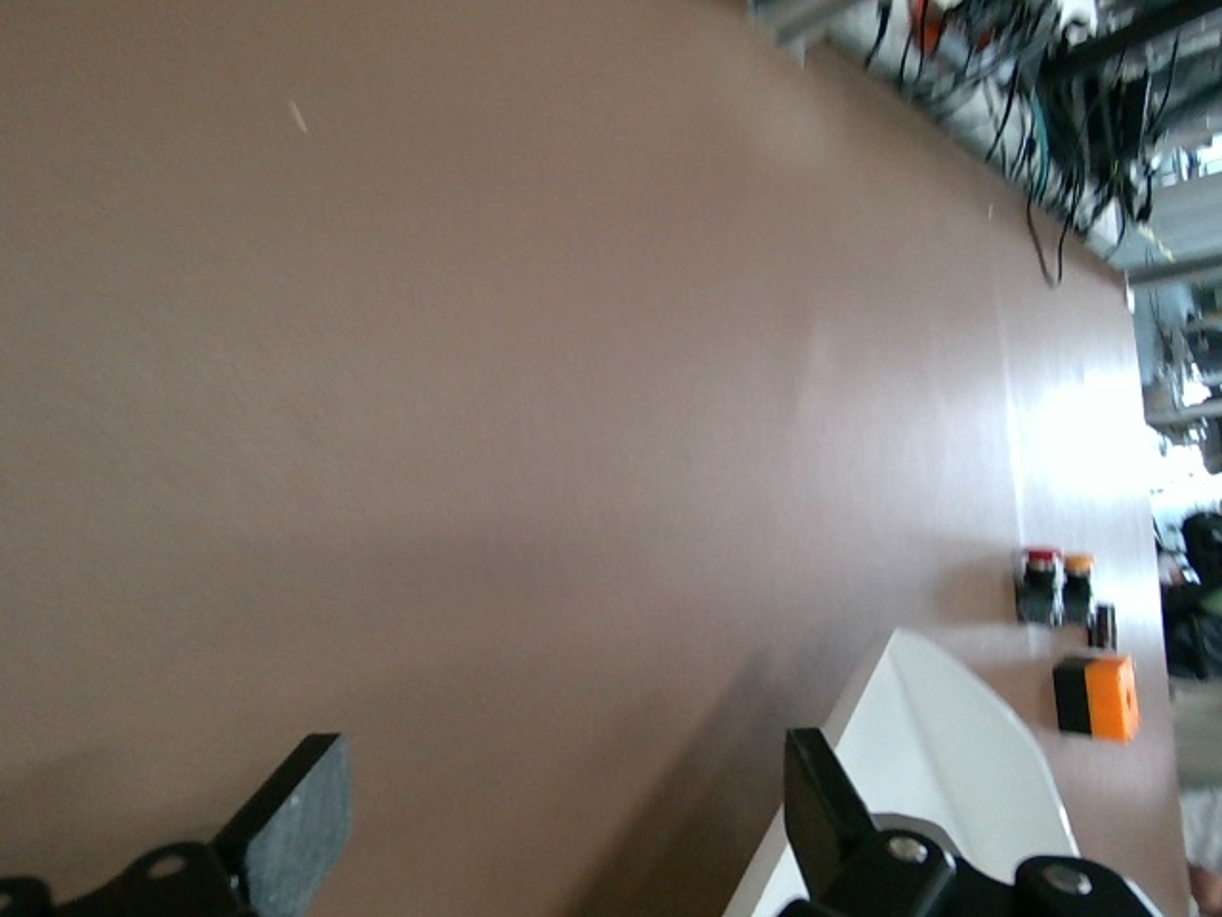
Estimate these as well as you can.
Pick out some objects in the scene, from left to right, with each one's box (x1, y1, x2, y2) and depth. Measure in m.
1. white plastic container: [724, 629, 1079, 917]; 0.407 m
2. orange and black box: [1054, 655, 1140, 743]; 0.806 m

